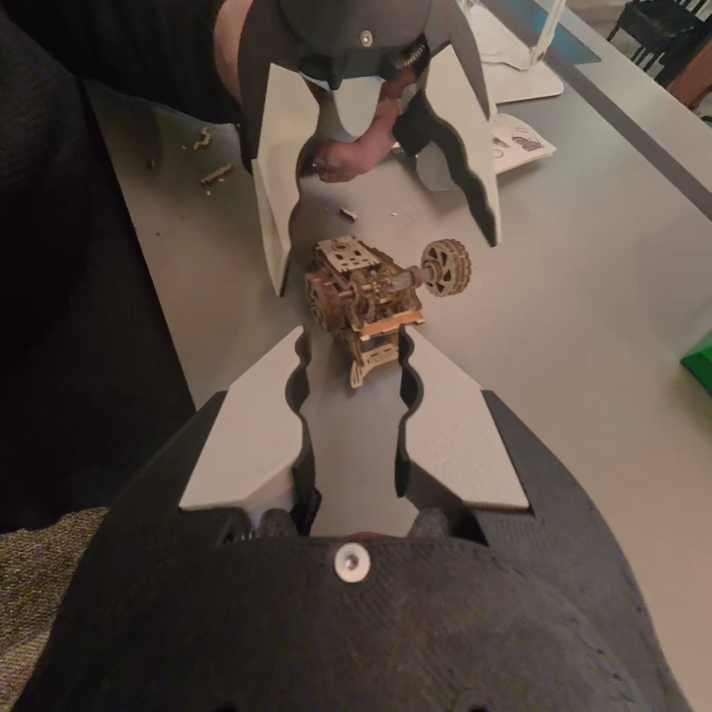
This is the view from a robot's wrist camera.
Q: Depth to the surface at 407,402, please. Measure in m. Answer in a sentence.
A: The distance from the camera to the surface at 407,402 is 0.110 meters.
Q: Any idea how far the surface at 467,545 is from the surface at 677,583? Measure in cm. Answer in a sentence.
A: The surface at 677,583 lies at a distance from the surface at 467,545 of about 25.4 centimeters.
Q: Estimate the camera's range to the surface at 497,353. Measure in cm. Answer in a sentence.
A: The depth of the surface at 497,353 is 23.3 centimeters.
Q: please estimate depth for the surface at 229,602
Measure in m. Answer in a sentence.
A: From the viewpoint of this photo, the surface at 229,602 is 0.045 meters away.
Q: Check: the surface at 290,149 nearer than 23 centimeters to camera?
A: yes
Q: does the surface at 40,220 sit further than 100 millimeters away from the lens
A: yes
